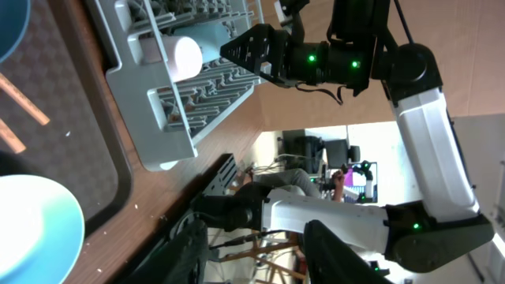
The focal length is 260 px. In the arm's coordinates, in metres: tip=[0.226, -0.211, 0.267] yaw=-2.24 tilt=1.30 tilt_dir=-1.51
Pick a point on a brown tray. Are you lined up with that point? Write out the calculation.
Brown tray: at (74, 153)
Where the gripper would land, going straight down: left of the picture
Error right in the picture ~ 0.110 m
Error up in the picture ~ 0.068 m
Picture right, in the arm's axes = (cos(yaw), sin(yaw)) = (cos(-2.24), sin(-2.24)) = (-0.620, -0.784)
Picture up, in the arm's axes = (-sin(yaw), cos(yaw)) = (0.784, -0.620)
Move = error right * picture right + error up * picture up = 0.110 * (-0.620, -0.784) + 0.068 * (0.784, -0.620) = (-0.015, -0.128) m
New position = tip + move = (0.226, -0.211) + (-0.015, -0.128) = (0.211, -0.339) m
Distance to move = sqrt((-0.015)**2 + (-0.128)**2) = 0.129 m
Lined up (within 0.02 m)? 0.129 >= 0.02, so no
